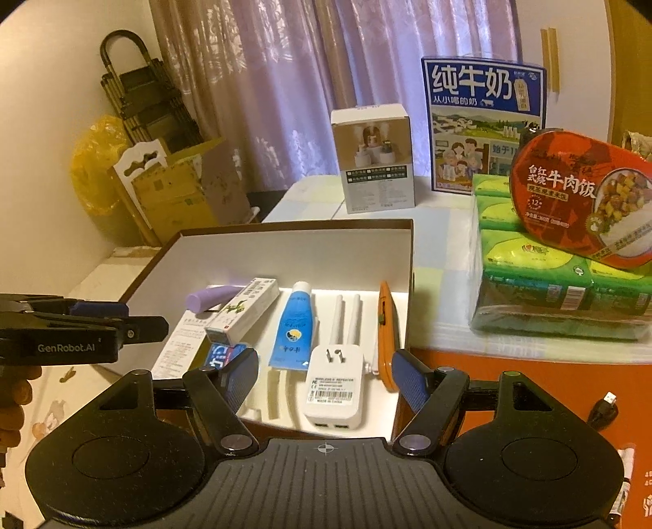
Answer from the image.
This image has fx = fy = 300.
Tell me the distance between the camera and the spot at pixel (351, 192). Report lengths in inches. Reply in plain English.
Its depth is about 21.7in.
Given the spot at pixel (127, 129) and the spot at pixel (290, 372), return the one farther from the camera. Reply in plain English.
I think the spot at pixel (127, 129).
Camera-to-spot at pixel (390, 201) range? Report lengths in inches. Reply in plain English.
It's about 21.9in away.
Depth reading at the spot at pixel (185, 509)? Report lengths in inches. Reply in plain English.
The depth is 1.4in.
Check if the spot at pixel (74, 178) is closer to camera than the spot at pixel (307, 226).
nope
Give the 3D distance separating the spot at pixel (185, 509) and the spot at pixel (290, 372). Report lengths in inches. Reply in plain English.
I'd say 11.7in.
